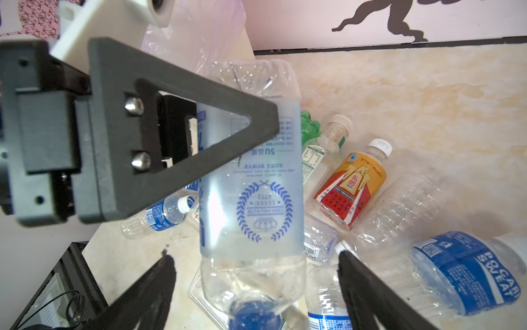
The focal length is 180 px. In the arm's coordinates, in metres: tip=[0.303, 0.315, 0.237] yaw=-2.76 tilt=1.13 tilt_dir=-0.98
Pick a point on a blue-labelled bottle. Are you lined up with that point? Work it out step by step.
Blue-labelled bottle: at (468, 271)
Spot straight below the gripper: (253, 261)
Error right in the image ~ 0.144 m
Error up in the image ~ 0.002 m
Image right, in the arm's axes = (cos(yaw), sin(yaw)) = (cos(-2.76), sin(-2.76)) = (-0.928, -0.372)
Image up, in the arm's axes = (-sin(yaw), cos(yaw)) = (0.372, -0.928)
Move = error right * image right + error up * image up = 0.144 * (-0.928, -0.372) + 0.002 * (0.372, -0.928) = (-0.133, -0.055) m
Target = tip + move = (0.303, 0.315) + (-0.133, -0.055) = (0.170, 0.260) m
Distance to move = sqrt((-0.133)**2 + (-0.055)**2) = 0.144 m
Lined up (within 0.02 m)? 0.144 >= 0.02, so no
